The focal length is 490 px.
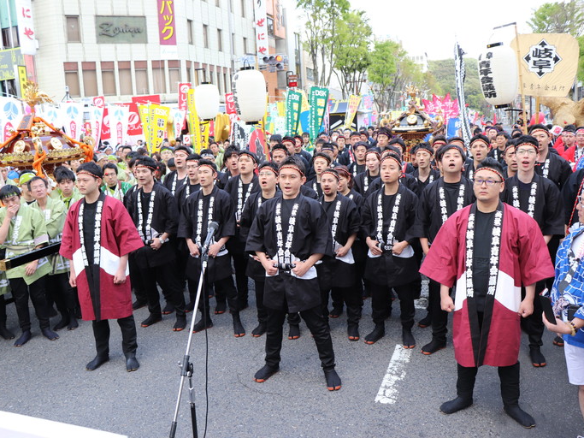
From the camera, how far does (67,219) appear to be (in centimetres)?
501

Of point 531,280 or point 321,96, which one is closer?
point 531,280

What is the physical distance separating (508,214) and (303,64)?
48671mm

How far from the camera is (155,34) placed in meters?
32.1

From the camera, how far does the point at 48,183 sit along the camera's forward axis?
7.14 meters

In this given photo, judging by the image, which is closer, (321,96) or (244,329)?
(244,329)

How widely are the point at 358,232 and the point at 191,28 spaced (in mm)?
32302

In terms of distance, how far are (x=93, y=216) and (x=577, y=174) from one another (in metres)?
5.41

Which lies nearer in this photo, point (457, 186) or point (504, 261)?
point (504, 261)

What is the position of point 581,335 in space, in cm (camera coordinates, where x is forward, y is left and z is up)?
(308, -183, -74)

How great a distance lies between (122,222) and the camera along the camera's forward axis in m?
4.95

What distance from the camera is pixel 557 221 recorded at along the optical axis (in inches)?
194

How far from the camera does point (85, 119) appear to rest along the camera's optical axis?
25.1m

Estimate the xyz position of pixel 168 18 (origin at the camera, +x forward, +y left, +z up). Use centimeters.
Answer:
(3190, 806, 1312)

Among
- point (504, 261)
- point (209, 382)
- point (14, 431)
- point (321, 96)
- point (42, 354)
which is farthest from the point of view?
point (321, 96)

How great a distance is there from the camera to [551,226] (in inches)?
195

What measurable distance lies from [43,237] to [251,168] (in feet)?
8.96

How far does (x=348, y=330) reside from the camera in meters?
5.46

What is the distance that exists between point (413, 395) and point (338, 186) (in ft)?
8.07

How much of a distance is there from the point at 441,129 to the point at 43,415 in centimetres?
1129

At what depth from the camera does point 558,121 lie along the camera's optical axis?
19668 mm

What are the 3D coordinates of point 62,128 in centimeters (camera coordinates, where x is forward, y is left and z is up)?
(1515, 713, 281)

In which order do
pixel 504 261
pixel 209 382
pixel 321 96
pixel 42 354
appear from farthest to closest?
pixel 321 96
pixel 42 354
pixel 209 382
pixel 504 261
